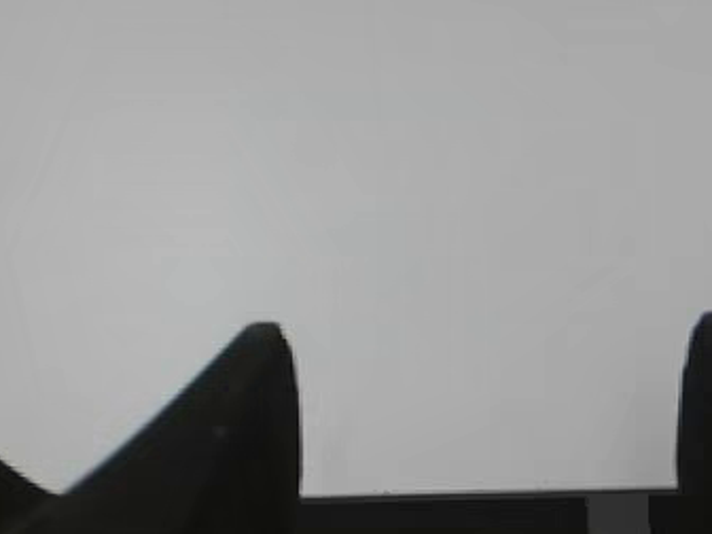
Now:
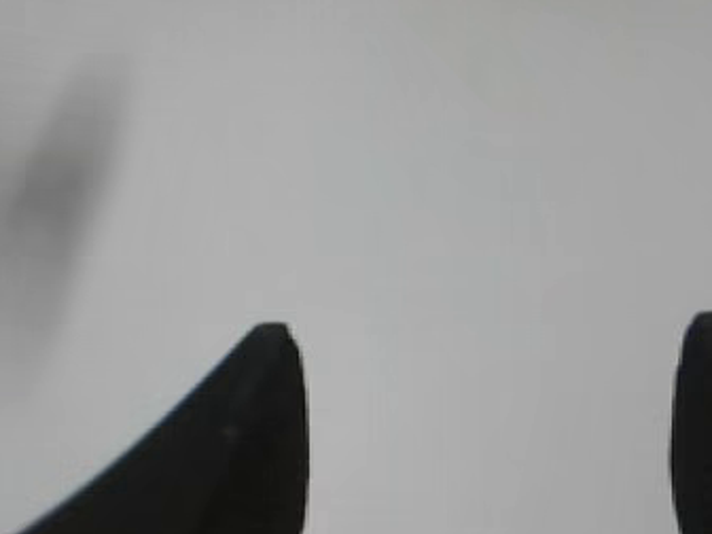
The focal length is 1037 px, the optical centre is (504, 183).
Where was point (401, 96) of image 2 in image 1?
out of view
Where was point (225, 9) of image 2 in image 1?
out of view
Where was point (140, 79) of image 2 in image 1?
out of view
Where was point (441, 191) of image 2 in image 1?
[286, 44]
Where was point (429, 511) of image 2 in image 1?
hidden
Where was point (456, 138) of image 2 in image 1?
out of view
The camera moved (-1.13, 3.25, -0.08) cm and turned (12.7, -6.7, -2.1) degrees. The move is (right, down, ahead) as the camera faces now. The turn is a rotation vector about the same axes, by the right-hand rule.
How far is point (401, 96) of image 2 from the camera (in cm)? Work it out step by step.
Match in image 1: out of view, so can't triangulate
Estimated depth ~ 45.5 cm
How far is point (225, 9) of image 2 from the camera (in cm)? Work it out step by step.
Match in image 1: out of view, so can't triangulate
Estimated depth ~ 49.4 cm
